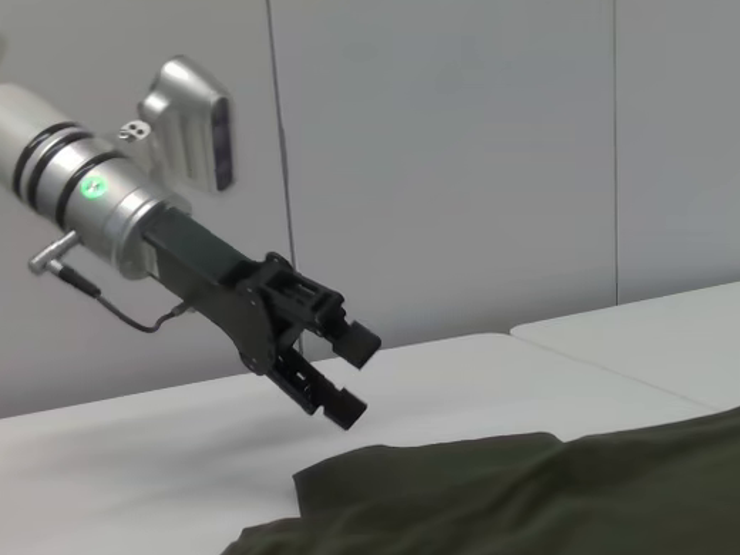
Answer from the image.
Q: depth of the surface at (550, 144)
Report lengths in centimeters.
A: 96.9 cm.
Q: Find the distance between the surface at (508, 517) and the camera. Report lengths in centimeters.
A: 47.3 cm.
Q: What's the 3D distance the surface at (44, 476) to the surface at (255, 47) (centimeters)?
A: 43.6 cm.
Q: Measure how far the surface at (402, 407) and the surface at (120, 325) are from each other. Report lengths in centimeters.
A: 30.2 cm.
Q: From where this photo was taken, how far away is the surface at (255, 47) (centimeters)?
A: 83.3 cm.
